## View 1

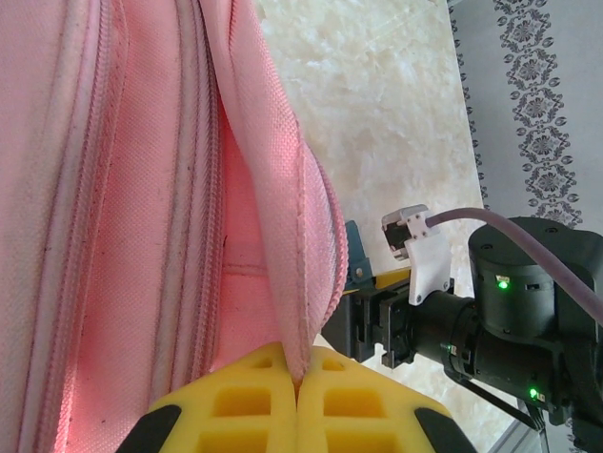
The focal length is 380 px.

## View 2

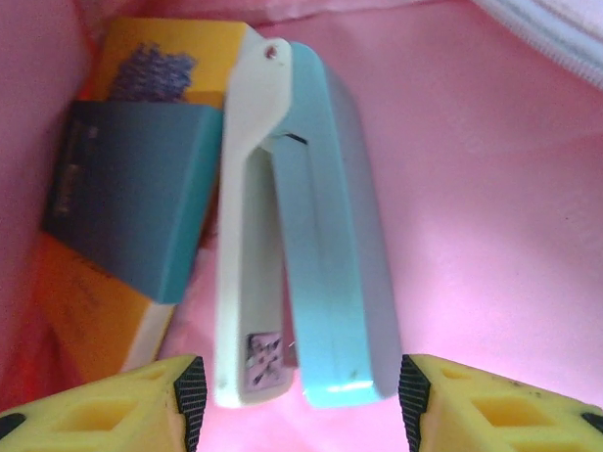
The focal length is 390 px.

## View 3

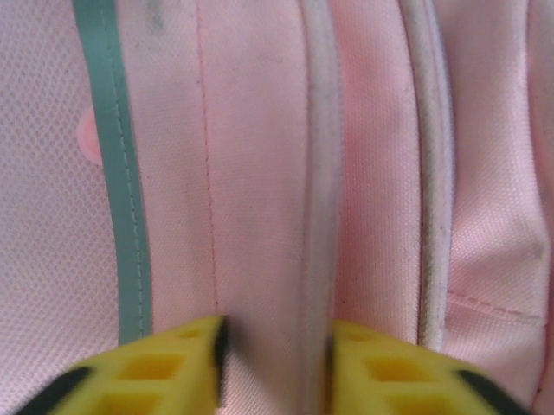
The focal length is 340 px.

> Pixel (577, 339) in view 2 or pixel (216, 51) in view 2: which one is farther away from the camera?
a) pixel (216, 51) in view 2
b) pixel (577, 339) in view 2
a
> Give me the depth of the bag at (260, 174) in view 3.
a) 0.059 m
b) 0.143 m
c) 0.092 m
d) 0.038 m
c
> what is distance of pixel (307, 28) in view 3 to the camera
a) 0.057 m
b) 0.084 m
b
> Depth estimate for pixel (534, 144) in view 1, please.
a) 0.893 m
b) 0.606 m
b
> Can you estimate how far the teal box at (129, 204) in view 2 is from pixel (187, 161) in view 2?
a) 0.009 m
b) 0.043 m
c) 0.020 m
b
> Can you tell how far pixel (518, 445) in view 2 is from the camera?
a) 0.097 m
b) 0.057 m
b
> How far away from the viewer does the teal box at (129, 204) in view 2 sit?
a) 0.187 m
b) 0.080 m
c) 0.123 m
a
